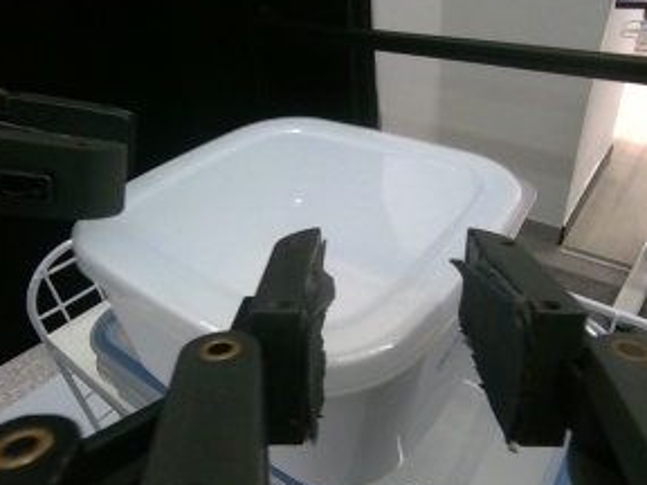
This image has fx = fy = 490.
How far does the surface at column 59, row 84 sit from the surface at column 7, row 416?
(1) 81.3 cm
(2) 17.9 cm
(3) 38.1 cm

(1) 81.3 cm

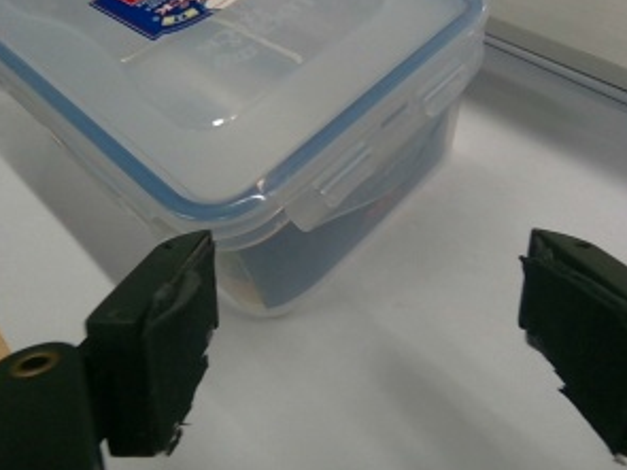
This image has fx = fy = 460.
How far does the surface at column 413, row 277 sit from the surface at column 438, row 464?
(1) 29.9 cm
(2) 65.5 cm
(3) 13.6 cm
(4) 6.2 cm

(4) 6.2 cm

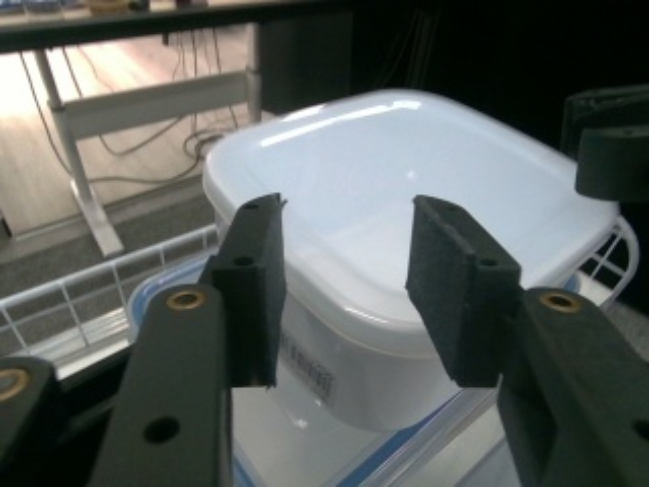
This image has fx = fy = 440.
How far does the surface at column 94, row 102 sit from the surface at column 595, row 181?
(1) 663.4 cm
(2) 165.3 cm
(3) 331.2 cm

(2) 165.3 cm

